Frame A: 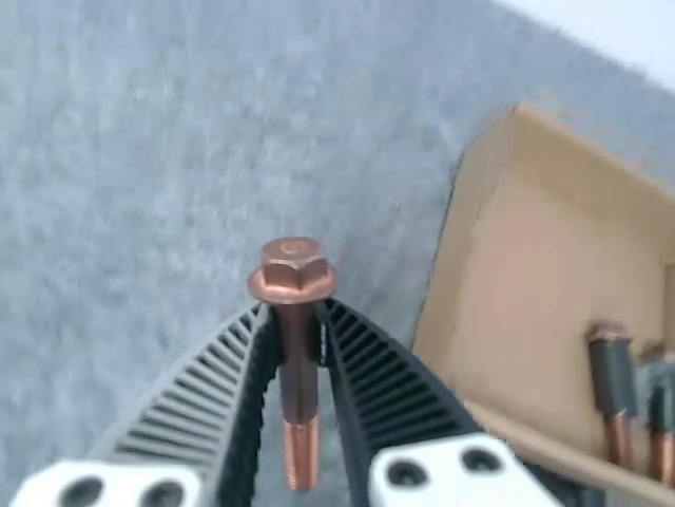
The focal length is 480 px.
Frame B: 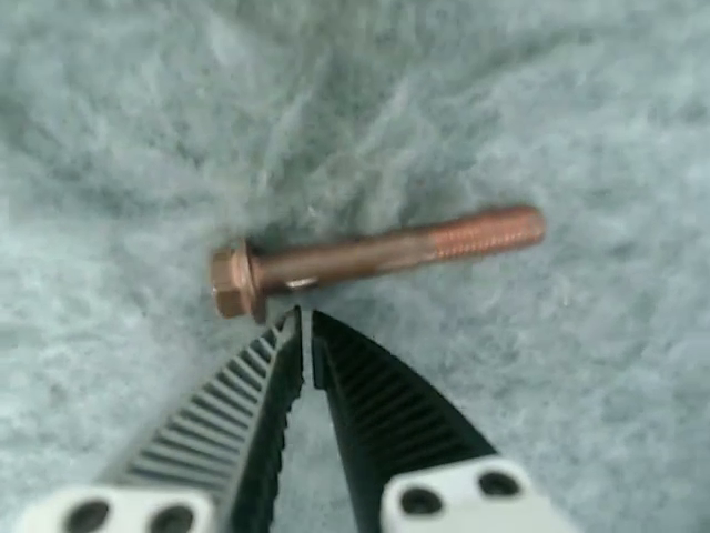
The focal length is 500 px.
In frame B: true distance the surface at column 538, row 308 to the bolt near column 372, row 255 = 4.4 centimetres
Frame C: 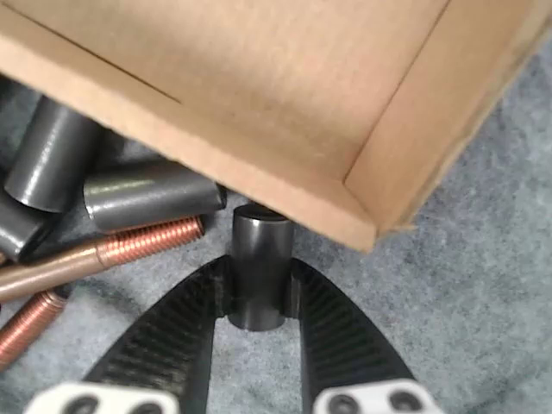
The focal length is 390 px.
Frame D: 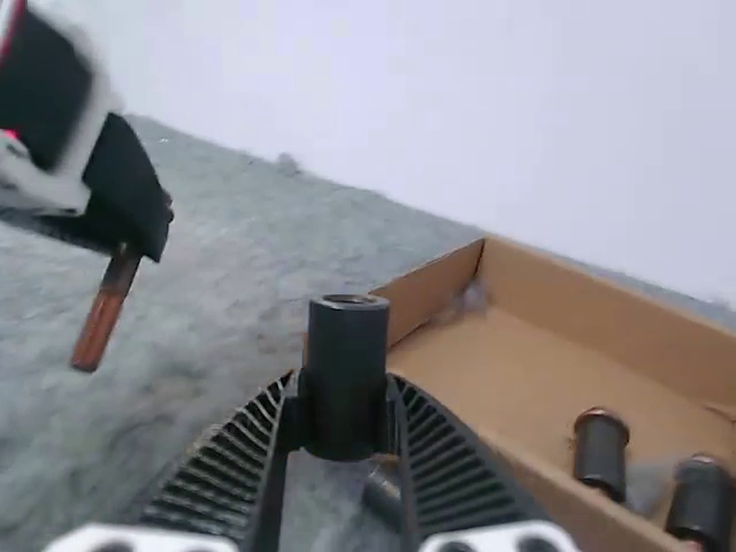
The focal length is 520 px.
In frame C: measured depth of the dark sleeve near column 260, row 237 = 10.6 centimetres
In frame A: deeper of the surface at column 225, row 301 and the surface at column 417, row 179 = the surface at column 417, row 179
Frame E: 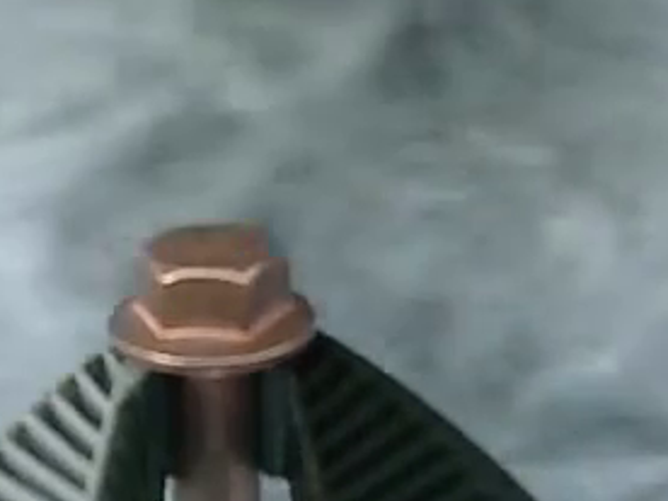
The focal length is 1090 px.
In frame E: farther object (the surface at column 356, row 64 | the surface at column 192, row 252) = the surface at column 356, row 64
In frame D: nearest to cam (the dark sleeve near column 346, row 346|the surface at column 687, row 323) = the dark sleeve near column 346, row 346
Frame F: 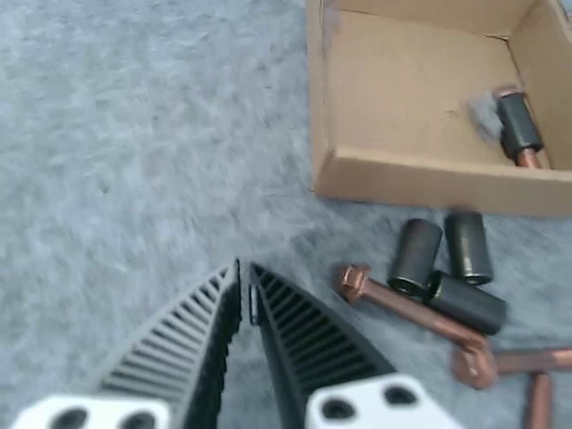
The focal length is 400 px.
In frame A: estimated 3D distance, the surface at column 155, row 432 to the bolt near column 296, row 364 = 5.0 centimetres
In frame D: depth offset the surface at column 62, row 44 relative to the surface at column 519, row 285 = -19.3 centimetres
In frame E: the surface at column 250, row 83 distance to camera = 14.5 centimetres
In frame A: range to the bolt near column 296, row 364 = 12.9 centimetres
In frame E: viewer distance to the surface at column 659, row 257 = 14.8 centimetres
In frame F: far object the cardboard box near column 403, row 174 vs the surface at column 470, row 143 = the surface at column 470, row 143
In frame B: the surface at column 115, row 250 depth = 11.5 centimetres
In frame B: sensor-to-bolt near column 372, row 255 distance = 11.4 centimetres
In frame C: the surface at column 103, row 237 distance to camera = 11.1 centimetres
